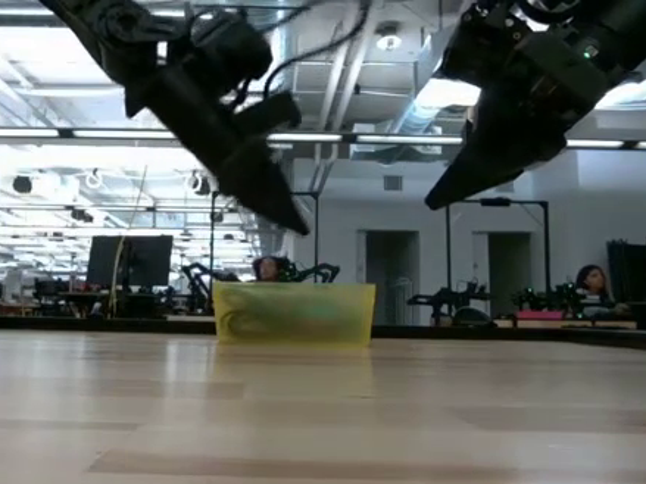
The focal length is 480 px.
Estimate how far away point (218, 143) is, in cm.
45.6
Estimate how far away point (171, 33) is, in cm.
44.5
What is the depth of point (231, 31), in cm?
47.3
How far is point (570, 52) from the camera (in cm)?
26.3
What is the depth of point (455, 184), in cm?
34.2
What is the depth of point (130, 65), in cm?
45.3
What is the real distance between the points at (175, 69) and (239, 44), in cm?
6.9
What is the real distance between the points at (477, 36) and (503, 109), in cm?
6.3
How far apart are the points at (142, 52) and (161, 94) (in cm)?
4.2
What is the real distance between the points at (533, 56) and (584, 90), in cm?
3.3
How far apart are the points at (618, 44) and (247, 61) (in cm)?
30.6
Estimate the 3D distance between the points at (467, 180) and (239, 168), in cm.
17.5
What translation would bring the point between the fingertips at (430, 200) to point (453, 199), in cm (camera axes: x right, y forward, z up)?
2.0, 0.6, 0.2
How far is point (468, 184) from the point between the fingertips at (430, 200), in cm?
3.2
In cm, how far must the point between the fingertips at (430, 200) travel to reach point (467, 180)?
3.2
